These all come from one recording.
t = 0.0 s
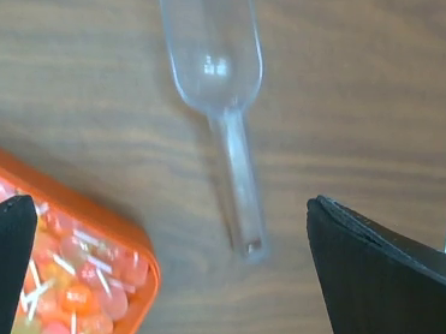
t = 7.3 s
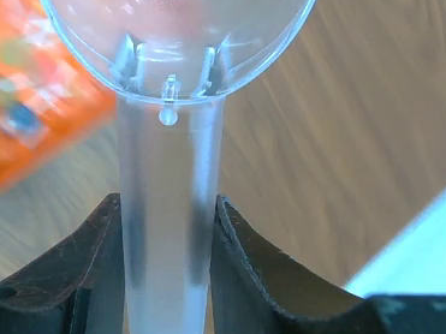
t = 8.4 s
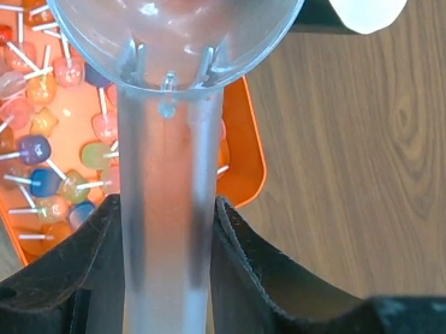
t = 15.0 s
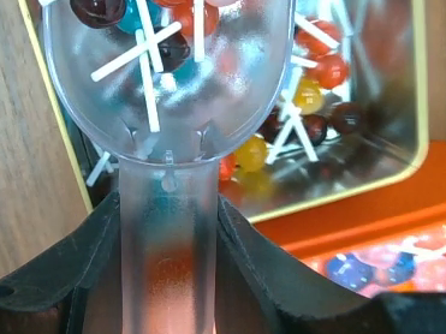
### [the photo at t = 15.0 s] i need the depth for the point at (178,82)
About 4.4 inches

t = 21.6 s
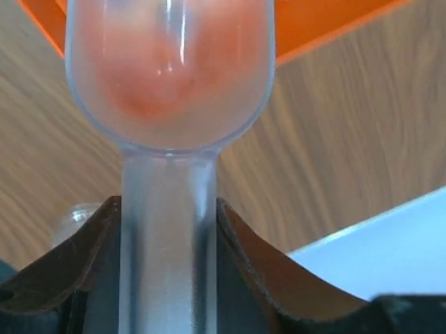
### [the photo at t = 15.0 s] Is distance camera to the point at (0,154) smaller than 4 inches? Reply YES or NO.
NO

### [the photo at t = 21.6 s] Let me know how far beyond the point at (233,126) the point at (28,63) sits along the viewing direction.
About 6.1 inches

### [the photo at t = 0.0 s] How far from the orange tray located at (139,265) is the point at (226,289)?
About 2.9 inches

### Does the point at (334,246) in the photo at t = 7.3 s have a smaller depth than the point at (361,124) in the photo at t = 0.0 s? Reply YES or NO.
NO

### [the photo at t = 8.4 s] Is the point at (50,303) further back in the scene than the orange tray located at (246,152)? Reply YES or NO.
NO

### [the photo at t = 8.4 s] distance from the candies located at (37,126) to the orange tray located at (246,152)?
About 6.2 inches

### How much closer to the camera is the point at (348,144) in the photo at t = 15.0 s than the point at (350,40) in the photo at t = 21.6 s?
4.8 inches

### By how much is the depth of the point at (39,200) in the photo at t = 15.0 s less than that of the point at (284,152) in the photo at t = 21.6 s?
7.6 inches

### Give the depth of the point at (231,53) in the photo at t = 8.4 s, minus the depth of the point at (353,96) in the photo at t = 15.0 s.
-3.7 inches

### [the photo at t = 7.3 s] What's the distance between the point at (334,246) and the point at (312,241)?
About 1.1 inches

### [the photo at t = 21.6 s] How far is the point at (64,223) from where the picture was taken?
About 14.6 inches

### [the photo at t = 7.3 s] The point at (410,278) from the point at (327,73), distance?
About 9.6 inches

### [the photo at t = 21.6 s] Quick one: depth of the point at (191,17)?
About 4.1 inches

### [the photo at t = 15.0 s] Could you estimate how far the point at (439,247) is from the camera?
About 9.5 inches

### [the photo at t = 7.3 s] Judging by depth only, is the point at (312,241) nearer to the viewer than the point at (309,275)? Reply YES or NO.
NO

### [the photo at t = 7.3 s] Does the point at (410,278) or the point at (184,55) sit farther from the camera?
The point at (410,278)

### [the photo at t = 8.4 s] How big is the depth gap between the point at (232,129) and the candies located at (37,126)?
About 2.3 inches

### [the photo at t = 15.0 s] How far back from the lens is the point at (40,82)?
About 6.9 inches

